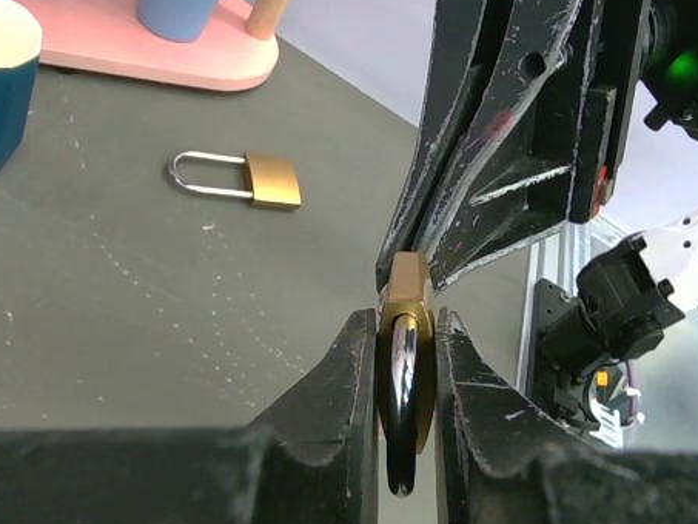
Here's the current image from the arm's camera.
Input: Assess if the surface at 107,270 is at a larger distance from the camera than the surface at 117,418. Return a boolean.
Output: true
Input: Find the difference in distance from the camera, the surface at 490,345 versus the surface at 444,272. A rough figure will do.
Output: about 394 mm
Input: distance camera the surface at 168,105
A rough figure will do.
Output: about 572 mm
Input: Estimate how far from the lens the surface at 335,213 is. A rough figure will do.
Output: about 590 mm
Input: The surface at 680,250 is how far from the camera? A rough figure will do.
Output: about 480 mm
